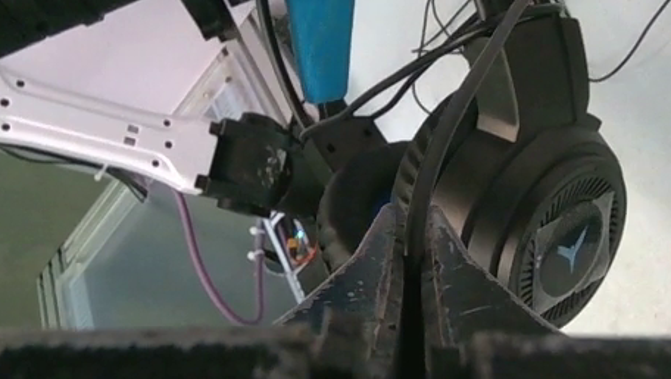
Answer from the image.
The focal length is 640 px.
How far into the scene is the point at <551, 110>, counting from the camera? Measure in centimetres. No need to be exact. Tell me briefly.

About 22 cm from the camera.

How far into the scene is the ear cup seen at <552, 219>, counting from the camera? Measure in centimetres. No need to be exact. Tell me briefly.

About 22 cm from the camera.

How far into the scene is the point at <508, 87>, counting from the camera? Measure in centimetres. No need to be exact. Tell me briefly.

About 21 cm from the camera.

